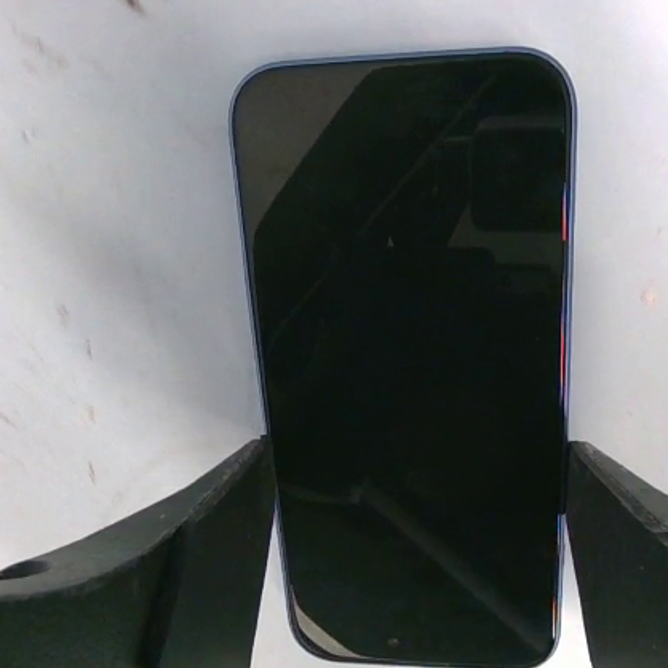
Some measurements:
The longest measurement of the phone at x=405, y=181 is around 5.9 inches.
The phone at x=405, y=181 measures 2.8 inches across.
